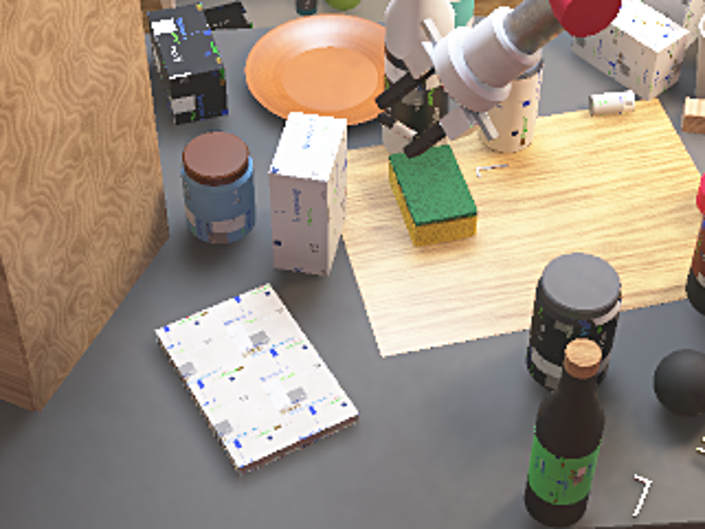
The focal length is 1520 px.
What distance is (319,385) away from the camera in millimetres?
1543

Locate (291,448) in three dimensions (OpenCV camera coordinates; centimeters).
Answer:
(-6.1, 18.2, 150.5)

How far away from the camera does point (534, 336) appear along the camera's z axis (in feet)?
4.997

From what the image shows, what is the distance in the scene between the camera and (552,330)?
1.487 m

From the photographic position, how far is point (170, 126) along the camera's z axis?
1.817m

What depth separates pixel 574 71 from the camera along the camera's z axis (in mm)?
1883

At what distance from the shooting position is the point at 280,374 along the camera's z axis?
155.2cm

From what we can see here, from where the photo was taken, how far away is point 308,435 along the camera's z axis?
1502 mm

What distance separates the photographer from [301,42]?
1.905m

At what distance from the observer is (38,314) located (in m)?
1.464
